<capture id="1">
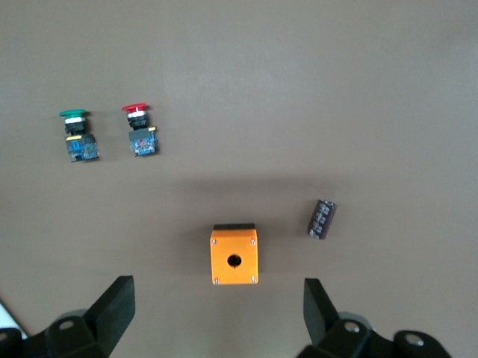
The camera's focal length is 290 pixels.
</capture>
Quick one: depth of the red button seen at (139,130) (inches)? about 17.4in
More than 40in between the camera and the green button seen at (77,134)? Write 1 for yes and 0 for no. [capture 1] 0
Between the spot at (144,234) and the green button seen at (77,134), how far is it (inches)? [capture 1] about 7.7in
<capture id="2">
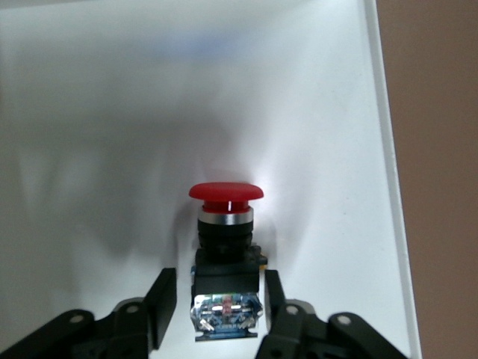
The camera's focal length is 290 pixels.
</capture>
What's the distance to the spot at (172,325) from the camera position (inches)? about 7.4in
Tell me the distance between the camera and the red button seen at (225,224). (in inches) about 5.9in
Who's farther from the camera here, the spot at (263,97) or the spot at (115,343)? the spot at (263,97)
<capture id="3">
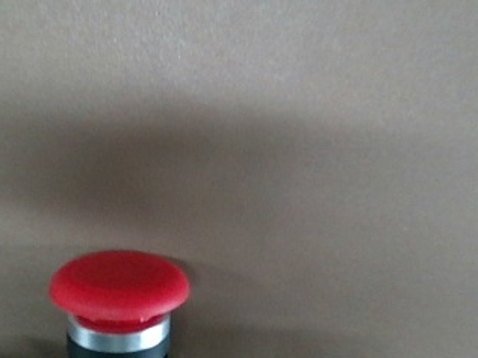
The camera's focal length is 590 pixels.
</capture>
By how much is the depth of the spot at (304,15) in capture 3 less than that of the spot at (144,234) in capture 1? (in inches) 13.0in
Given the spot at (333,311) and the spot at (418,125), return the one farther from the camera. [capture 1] the spot at (418,125)
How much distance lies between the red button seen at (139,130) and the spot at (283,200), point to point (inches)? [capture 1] about 10.1in
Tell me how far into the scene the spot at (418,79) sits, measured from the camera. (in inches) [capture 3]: about 7.0in
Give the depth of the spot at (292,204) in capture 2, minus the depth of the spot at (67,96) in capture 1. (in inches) -10.6in
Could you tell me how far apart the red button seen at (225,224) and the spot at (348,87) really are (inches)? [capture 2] about 4.6in
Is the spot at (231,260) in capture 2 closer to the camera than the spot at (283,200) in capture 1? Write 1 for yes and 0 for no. 1
